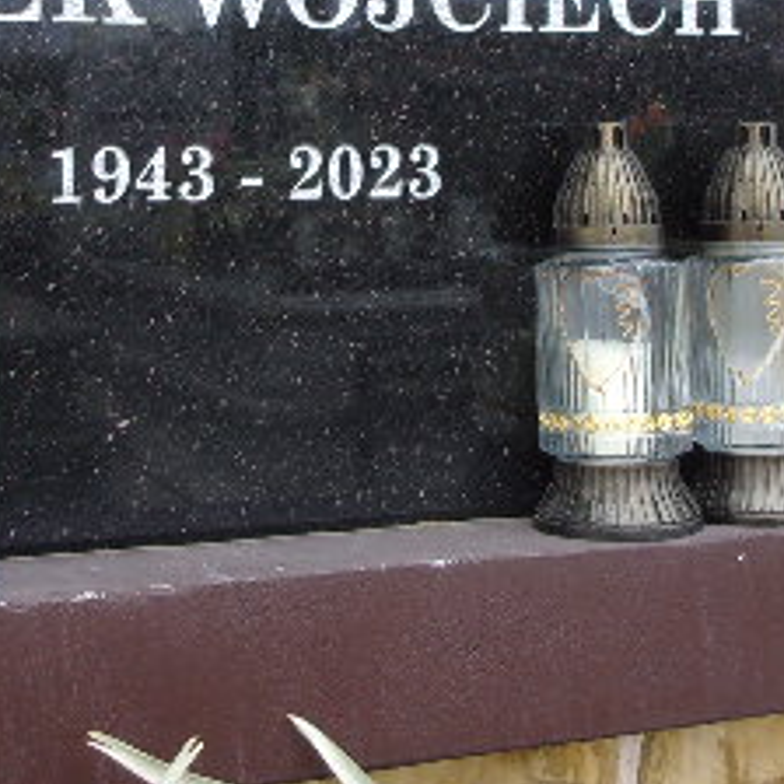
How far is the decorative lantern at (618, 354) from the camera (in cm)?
106.5
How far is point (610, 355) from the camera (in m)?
1.01
